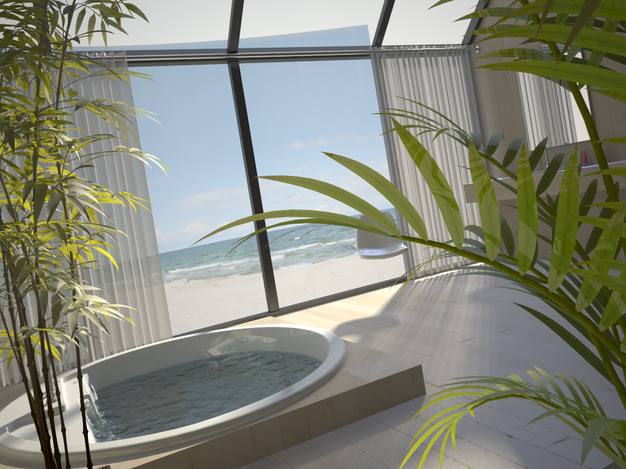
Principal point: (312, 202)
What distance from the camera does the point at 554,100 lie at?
4.60 metres

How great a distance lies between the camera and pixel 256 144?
14.9 m

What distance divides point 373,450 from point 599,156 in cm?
151

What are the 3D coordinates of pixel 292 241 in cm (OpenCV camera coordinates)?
(-57, 110, 1500)

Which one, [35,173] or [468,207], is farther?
[468,207]

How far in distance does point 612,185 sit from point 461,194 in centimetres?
462

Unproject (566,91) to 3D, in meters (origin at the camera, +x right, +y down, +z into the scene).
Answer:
(2.10, -0.92, 4.49)

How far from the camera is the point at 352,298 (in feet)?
14.8

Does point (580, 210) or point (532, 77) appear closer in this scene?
point (580, 210)

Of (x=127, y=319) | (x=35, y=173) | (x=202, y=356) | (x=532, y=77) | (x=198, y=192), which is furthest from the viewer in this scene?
(x=198, y=192)

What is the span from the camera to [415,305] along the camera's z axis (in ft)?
12.7

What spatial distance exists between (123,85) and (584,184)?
133 inches

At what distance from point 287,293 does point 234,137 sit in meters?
4.53

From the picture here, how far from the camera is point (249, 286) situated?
48.1 feet

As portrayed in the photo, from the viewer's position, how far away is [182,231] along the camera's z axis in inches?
559

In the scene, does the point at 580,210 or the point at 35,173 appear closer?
the point at 580,210

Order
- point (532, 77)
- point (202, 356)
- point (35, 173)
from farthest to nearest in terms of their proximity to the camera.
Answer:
point (532, 77)
point (202, 356)
point (35, 173)

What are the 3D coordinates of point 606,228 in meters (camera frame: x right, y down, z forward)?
(0.24, 0.02, 0.45)

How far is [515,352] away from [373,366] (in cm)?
75

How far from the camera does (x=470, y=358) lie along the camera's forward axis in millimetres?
2569

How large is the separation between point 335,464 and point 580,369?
114 centimetres

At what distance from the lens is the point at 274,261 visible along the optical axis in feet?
48.8

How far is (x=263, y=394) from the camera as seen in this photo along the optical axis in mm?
2491
